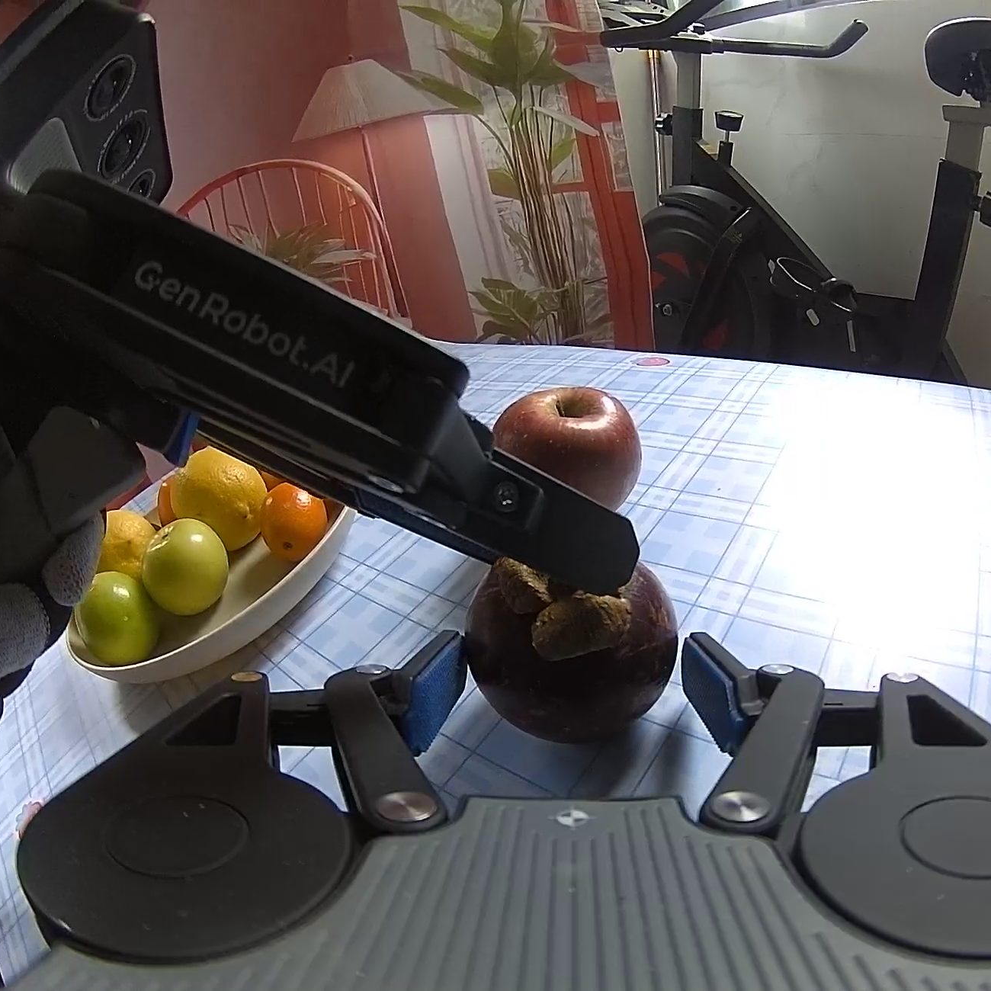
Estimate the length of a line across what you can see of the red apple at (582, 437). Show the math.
Physical size ≈ 5.9 cm
Edges: (515, 401), (640, 468)
Size in the image = √((640 - 515)² + (468 - 401)²) = 142 px
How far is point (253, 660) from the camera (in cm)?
21.4
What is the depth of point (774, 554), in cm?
21.4
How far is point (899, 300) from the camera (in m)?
0.770
